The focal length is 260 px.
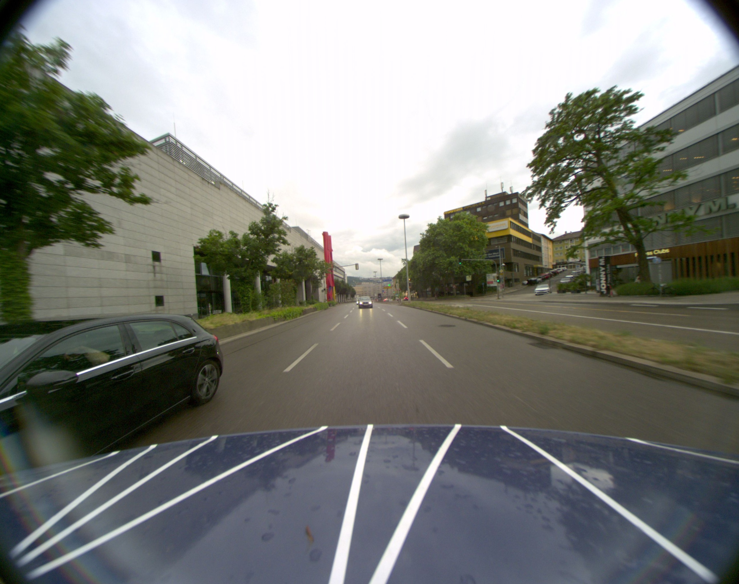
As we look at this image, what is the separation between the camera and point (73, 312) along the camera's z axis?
12.7m

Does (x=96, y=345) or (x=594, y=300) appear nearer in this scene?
(x=96, y=345)

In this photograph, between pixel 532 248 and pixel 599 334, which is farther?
pixel 532 248

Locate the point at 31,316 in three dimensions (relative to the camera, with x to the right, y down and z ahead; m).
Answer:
(-9.27, 0.58, 7.08)

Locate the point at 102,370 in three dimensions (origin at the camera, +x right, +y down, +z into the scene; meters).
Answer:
(-2.68, 0.76, 2.60)

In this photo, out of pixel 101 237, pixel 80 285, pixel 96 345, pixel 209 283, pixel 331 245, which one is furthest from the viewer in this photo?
pixel 331 245

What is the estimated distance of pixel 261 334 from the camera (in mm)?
11703

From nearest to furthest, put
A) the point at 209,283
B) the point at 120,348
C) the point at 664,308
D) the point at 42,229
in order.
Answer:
the point at 120,348
the point at 42,229
the point at 664,308
the point at 209,283

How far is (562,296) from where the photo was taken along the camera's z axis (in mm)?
28675

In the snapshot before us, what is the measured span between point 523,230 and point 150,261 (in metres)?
80.1

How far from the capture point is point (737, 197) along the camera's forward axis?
19928mm

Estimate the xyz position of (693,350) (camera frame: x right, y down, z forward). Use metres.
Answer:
(6.60, 1.14, 5.31)

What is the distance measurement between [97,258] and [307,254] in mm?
17614

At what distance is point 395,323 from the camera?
13.7 metres

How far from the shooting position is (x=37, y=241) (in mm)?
7346

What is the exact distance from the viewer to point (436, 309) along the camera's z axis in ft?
67.2

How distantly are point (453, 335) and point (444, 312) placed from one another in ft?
26.7

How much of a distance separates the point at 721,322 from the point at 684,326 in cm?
180

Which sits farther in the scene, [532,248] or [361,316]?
[532,248]

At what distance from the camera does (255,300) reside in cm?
2035

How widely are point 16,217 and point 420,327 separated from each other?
12.9 m

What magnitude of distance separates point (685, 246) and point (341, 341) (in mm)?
33244

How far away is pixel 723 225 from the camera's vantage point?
2100cm
